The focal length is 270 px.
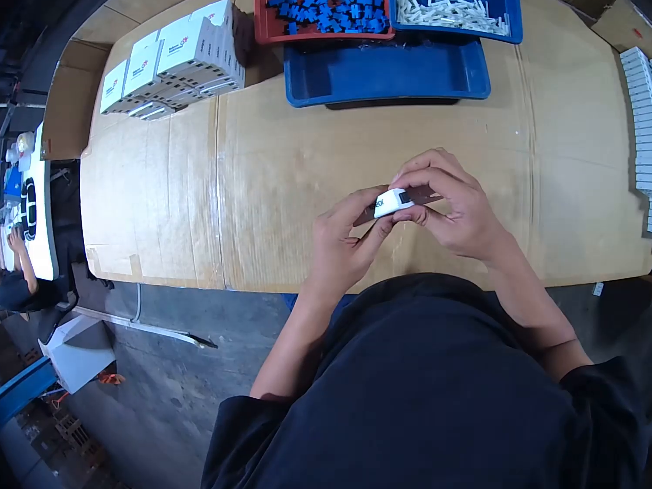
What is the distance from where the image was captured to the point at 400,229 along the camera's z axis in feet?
1.513

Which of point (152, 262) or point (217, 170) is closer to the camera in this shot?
point (217, 170)

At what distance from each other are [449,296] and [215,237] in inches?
17.41

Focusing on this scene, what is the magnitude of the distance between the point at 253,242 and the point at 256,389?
267 millimetres

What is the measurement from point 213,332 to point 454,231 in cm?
150.6

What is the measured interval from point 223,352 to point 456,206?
1.566 metres

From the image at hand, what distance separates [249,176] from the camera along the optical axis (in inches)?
19.02

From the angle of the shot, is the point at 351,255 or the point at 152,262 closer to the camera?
the point at 351,255

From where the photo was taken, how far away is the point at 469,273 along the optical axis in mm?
438

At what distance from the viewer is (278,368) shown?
0.366 metres

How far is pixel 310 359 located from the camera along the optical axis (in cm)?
36.2

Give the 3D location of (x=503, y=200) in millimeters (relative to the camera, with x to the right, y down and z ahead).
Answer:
(326, -83, 414)

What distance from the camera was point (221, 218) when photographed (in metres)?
0.508

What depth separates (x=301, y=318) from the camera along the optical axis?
13.69 inches

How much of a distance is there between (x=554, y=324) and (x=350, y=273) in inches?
12.24

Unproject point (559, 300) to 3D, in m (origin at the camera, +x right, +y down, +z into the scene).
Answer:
(1.329, 0.324, 1.087)

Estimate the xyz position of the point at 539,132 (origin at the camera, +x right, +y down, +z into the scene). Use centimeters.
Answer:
(41.4, -22.7, 37.2)

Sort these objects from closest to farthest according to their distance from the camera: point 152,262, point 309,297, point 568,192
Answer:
point 309,297, point 568,192, point 152,262

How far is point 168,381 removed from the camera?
160.0 cm

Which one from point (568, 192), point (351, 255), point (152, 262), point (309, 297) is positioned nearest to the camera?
point (351, 255)

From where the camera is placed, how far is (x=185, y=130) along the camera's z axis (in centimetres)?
48.3

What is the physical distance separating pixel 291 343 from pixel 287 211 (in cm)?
23.5
